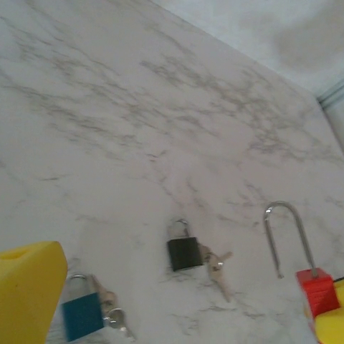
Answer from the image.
The remaining forward travel before the fingers are even with the red padlock at (317, 287) is 59 mm.
Of the black padlock at (184, 252) and the blue padlock at (82, 312), the one closer to the gripper's fingertips is the blue padlock.
To bring the jaws onto the red padlock at (317, 287) vertically in the wrist view, the gripper should travel 90 mm down.
To grasp the red padlock at (317, 287), the jaws have to slide right.
